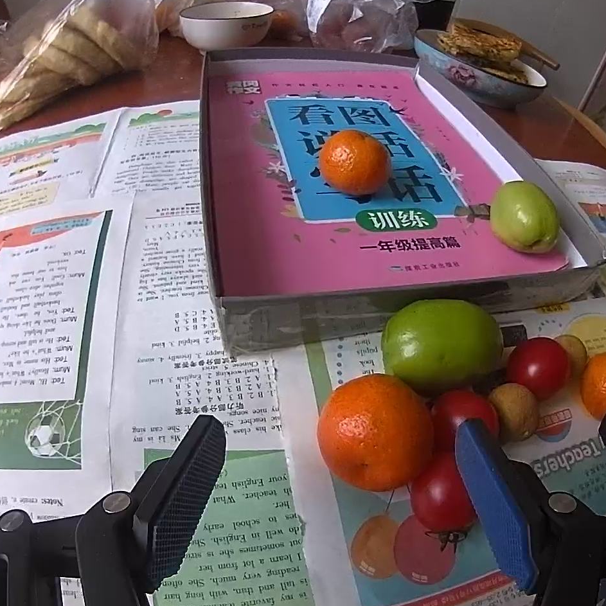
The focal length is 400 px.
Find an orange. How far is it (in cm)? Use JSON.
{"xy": [375, 434], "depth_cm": 12.7}
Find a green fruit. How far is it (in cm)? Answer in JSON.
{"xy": [439, 344], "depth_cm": 14.9}
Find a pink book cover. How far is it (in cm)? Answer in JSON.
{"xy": [289, 236], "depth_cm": 20.6}
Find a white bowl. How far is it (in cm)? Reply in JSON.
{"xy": [229, 24], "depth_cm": 32.8}
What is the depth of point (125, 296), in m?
0.179
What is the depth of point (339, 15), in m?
0.373
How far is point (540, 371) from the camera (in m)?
0.166
